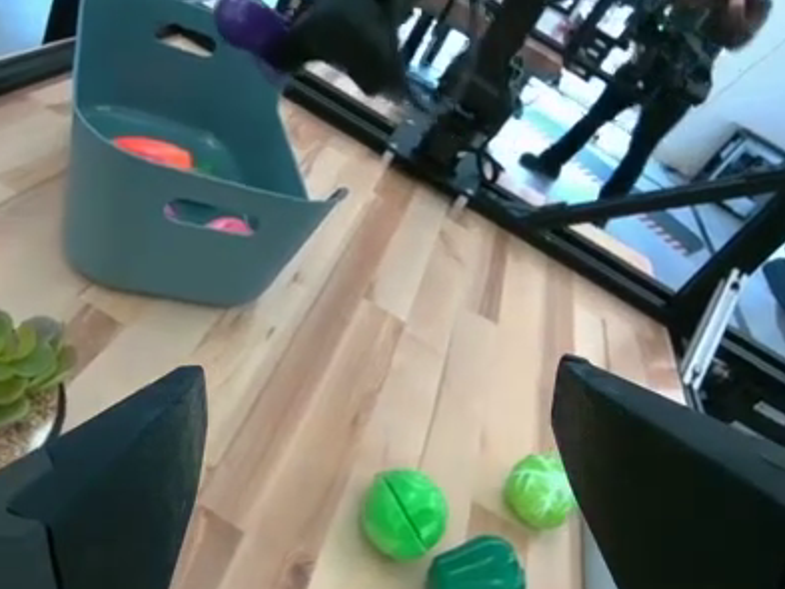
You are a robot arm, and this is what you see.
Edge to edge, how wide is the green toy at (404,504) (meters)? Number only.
0.049
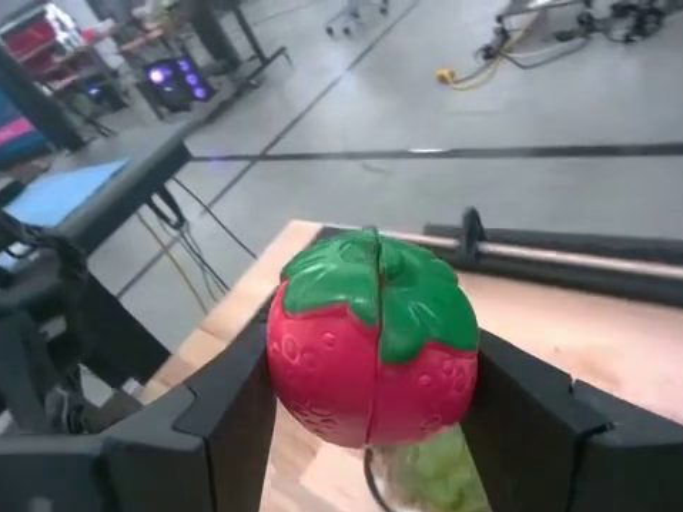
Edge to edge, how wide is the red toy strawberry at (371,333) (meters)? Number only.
0.038
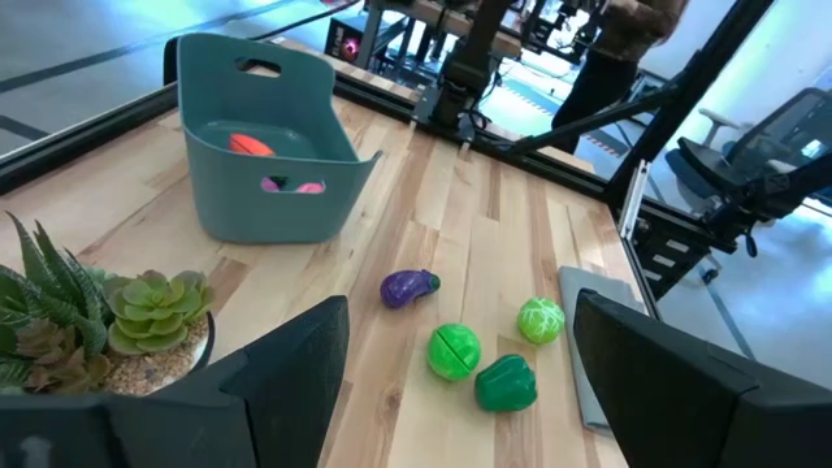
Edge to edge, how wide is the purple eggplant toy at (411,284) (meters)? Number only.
0.032
